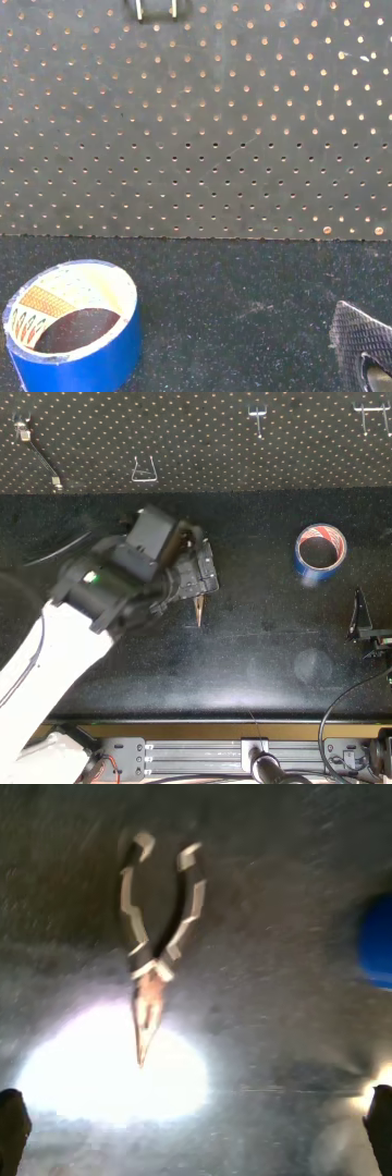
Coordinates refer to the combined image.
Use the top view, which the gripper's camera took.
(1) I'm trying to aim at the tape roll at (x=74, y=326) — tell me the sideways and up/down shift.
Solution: 7.8 cm left, 15.4 cm down
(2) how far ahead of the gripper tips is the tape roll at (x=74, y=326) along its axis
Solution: about 13.1 cm
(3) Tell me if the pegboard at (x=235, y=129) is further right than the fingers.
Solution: yes
